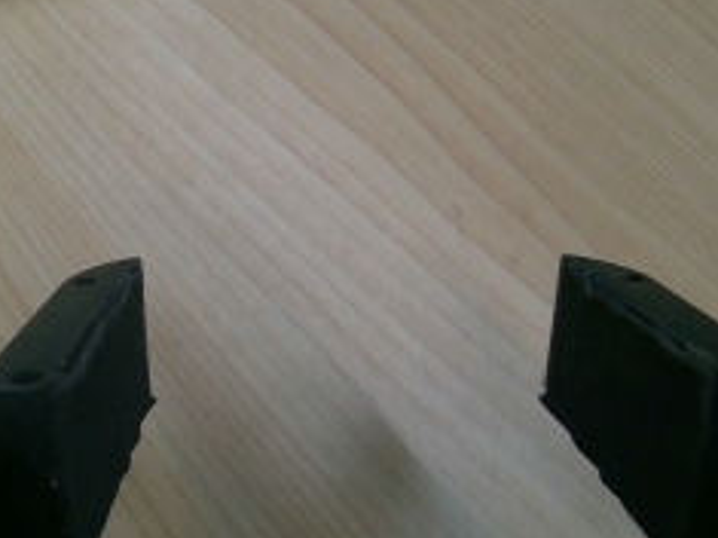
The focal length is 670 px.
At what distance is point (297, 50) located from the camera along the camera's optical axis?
6.40 inches

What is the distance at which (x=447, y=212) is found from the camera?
0.15 metres

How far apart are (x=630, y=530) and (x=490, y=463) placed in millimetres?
31

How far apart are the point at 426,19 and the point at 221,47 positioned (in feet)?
0.19

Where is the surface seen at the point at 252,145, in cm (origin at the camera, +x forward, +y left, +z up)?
(14.8, 2.4, 2.8)

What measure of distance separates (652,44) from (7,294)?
0.610 ft

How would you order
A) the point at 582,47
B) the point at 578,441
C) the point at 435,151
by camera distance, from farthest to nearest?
the point at 582,47 > the point at 435,151 > the point at 578,441

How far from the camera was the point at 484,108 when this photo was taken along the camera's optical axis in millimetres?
172

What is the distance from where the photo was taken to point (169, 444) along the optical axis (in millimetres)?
117

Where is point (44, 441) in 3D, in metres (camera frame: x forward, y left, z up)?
(0.061, 0.030, -0.017)

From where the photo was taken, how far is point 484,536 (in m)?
0.13

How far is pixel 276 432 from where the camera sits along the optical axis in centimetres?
12.4

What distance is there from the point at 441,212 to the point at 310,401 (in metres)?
0.06

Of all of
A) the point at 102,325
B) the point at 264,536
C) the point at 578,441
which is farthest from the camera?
the point at 264,536

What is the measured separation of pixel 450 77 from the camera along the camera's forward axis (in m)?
0.17

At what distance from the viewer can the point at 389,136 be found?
0.16 metres

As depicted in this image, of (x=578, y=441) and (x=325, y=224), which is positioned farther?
(x=325, y=224)

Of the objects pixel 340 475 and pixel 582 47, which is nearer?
pixel 340 475

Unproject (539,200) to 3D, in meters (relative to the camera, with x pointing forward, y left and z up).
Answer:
(0.165, -0.043, 0.017)

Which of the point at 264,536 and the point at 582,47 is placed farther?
the point at 582,47

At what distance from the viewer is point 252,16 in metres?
0.16

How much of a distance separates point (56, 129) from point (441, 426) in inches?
3.96

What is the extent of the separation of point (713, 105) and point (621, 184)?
48 mm
